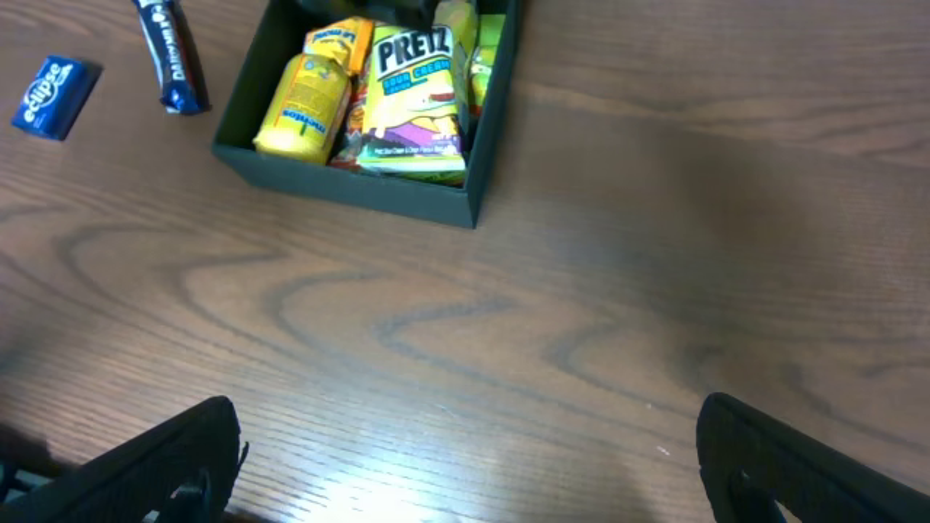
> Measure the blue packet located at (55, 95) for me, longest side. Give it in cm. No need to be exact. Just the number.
8
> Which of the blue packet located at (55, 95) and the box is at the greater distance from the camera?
blue packet
